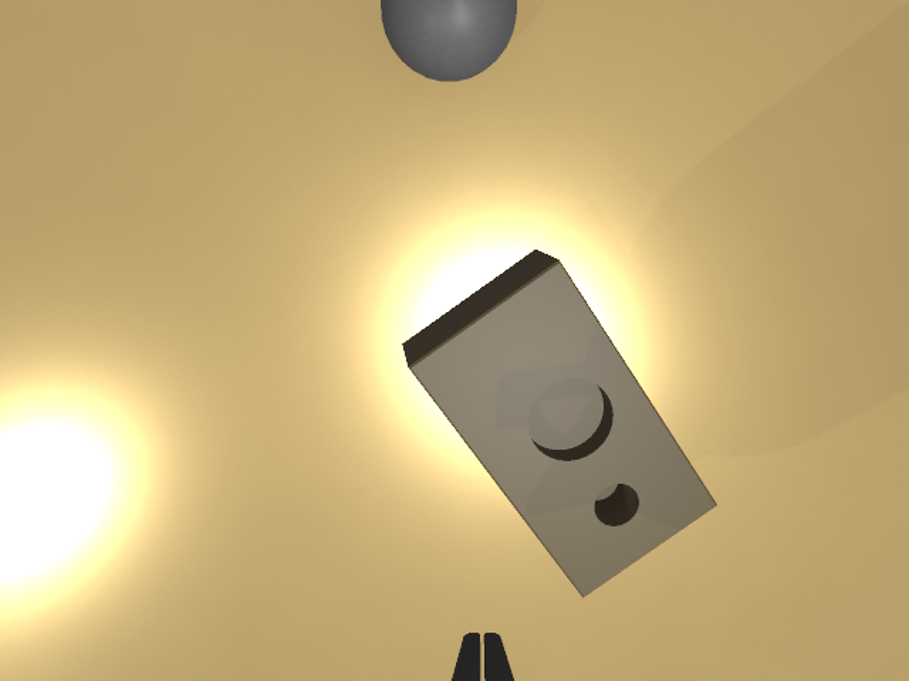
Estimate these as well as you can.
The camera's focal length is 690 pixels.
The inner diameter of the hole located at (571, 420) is 2.1cm.
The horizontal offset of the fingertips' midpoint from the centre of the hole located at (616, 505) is 4.0cm.
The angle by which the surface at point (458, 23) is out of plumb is 67°.
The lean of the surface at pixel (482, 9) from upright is 67°.
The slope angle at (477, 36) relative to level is 36°.
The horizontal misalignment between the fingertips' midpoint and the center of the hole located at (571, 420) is 4.3cm.
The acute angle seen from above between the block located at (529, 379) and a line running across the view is 55°.
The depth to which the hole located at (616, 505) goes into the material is 1.4cm.
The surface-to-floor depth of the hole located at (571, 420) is 0.7cm.
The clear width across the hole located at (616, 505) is 1.1cm.
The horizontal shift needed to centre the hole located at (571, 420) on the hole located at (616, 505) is 2.6cm.
